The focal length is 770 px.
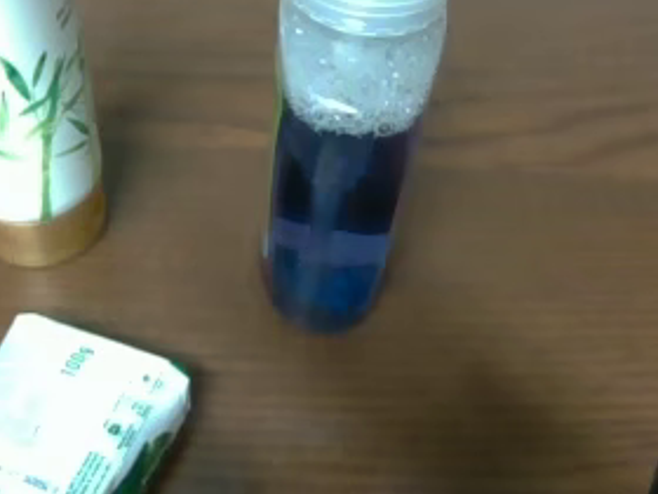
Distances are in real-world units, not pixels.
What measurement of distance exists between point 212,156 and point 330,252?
0.10 metres

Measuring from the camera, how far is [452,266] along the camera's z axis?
0.942 feet

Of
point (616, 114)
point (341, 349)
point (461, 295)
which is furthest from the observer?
point (616, 114)

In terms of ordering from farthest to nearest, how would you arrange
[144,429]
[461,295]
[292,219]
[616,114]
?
[616,114] > [461,295] > [292,219] > [144,429]

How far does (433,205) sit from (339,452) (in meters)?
0.11

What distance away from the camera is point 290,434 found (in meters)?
0.23

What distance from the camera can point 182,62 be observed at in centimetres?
34.7

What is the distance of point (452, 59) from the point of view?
14.64 inches

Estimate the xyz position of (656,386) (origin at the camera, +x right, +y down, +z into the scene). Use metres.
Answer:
(0.109, 0.047, 0.265)

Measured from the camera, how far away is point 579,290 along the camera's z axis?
288 mm

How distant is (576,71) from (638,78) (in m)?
0.03

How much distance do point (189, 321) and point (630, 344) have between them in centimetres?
15.4

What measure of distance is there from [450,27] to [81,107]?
0.22 meters

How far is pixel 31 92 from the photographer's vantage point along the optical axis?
0.20 metres

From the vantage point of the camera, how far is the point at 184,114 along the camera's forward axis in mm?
324

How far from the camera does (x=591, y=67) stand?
38.2 cm

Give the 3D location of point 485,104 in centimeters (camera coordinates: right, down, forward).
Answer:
(7.0, -6.5, 35.3)

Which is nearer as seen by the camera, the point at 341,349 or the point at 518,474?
the point at 518,474

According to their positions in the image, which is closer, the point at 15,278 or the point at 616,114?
the point at 15,278

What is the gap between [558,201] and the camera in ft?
1.04

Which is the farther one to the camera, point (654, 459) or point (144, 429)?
point (654, 459)

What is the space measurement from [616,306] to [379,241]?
0.11m

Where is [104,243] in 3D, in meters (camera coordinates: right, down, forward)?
(-0.082, -0.001, 0.273)
